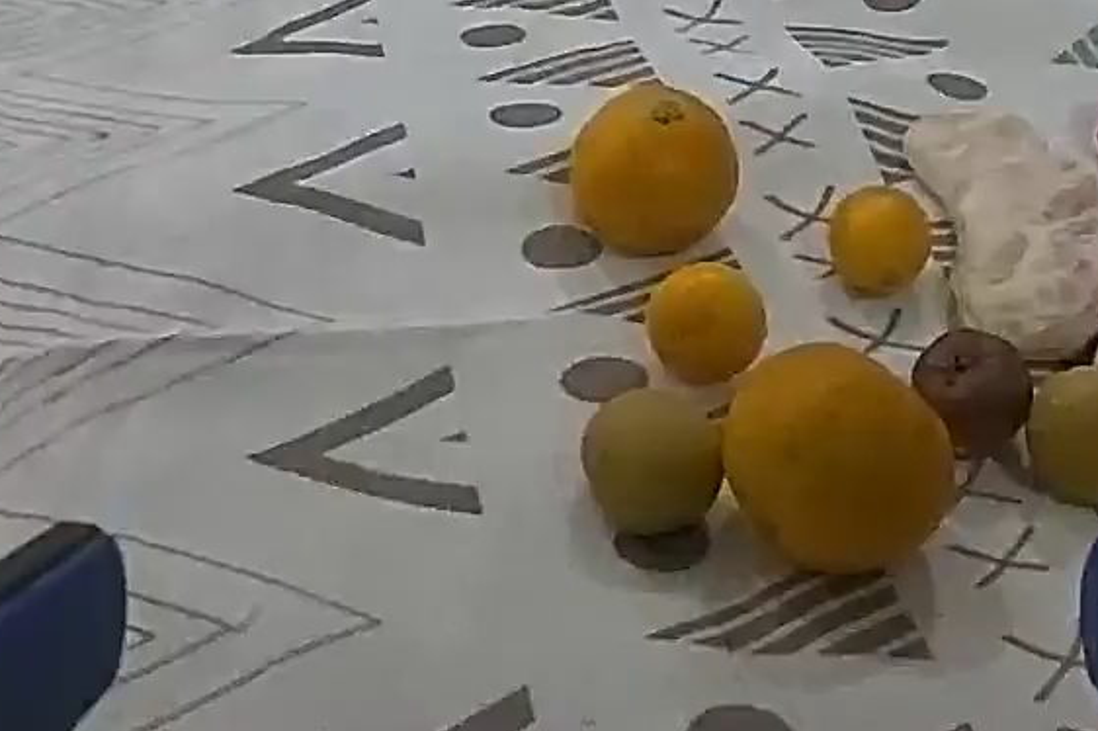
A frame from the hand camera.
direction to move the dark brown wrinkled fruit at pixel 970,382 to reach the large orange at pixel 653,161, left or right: left
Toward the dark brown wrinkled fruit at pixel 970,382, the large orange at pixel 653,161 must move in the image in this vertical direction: down.
